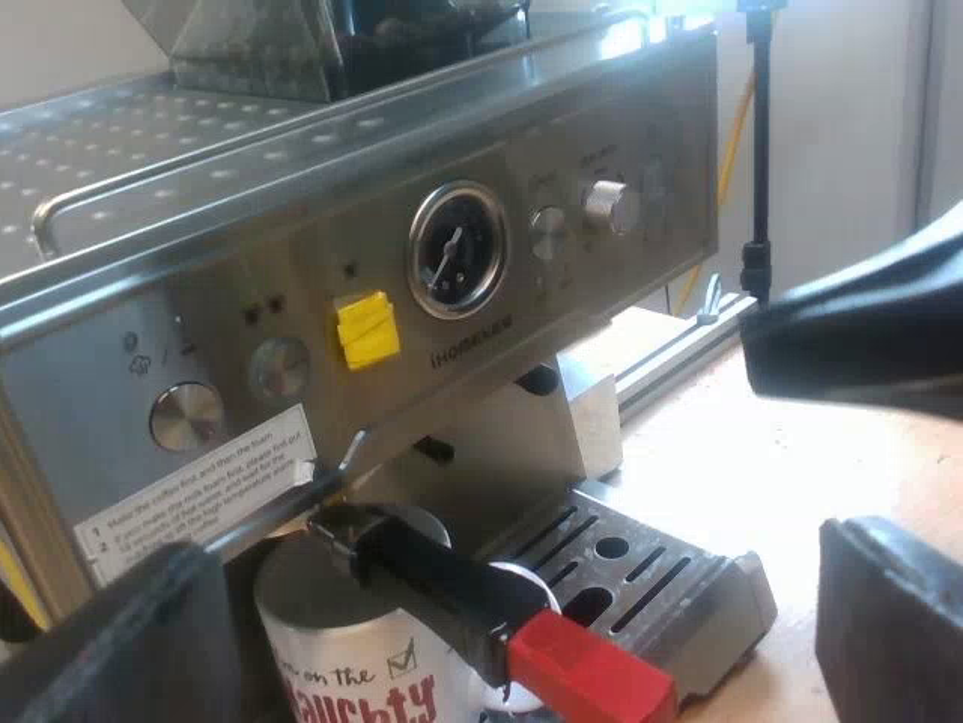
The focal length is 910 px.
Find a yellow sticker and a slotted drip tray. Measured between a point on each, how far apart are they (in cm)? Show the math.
Yellow sticker: pixel (369, 330), depth ≈ 27.8 cm
Slotted drip tray: pixel (662, 580), depth ≈ 47.5 cm
Offset across the image ≈ 17.3 cm
Depth offset = 47.5 − 27.8 = 19.7 cm
Straight-line distance = √(offset across the image² + depth offset²) = √(17.3² + 19.7²) = 26.2 cm
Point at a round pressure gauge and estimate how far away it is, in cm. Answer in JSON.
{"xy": [456, 250], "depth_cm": 30.0}
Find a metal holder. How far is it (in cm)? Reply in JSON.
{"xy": [452, 580], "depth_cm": 28.3}
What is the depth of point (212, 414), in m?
0.248
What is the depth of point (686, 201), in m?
0.388
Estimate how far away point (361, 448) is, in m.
0.292
